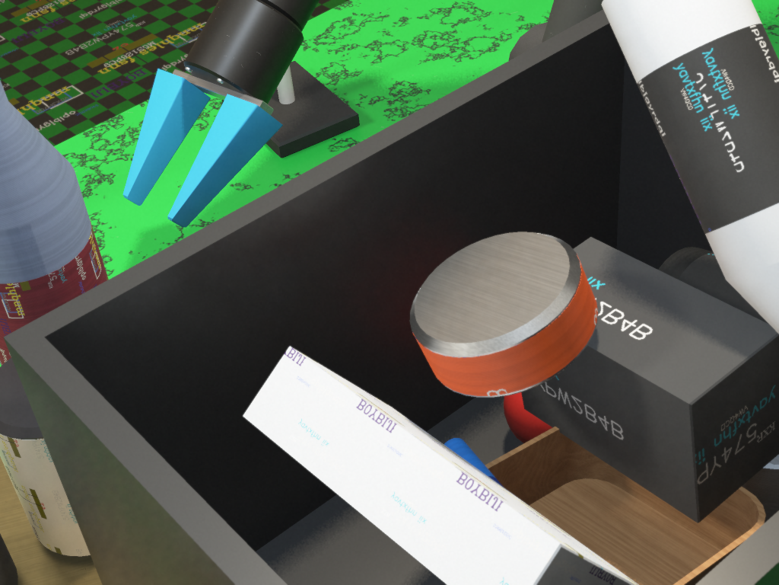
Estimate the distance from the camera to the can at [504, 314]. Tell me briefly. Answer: That's 22.0 inches.
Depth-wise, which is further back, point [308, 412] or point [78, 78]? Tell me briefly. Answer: Point [78, 78] is more distant.
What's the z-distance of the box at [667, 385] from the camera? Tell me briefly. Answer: 21.9 inches.
